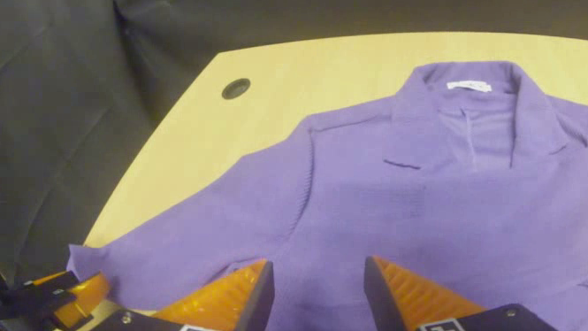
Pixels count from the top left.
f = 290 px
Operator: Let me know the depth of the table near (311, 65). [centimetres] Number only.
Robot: 42.8
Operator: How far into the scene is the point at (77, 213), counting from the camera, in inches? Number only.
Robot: 26.6
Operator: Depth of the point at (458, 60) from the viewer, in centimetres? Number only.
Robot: 32.3
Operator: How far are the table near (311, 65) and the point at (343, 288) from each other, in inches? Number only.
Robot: 14.4
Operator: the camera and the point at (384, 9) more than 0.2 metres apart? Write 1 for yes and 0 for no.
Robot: 1
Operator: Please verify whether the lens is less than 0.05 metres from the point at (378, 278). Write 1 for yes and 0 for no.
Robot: 0
